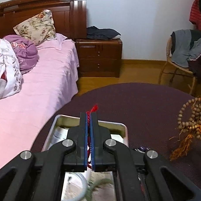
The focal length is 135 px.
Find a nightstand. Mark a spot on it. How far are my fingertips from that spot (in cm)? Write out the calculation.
Where the fingertips would meet: at (86, 116), depth ≈ 13.1 cm
Nightstand: at (98, 57), depth ≈ 156.0 cm
Ahead = object depth − fingertip depth = 156.0 − 13.1 = 142.9 cm
Right of the fingertips ≈ 14.0 cm
Down from the fingertips ≈ -31.5 cm
Total distance = √(ahead² + right² + down²) = √(142.9² + 14.0² + (-31.5)²) = 147.0 cm
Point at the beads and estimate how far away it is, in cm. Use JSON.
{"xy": [195, 118], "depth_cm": 16.3}
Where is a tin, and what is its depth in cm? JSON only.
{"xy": [120, 125], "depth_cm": 26.6}
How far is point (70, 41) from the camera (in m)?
1.459
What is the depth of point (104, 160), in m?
0.067
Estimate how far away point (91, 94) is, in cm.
42.5
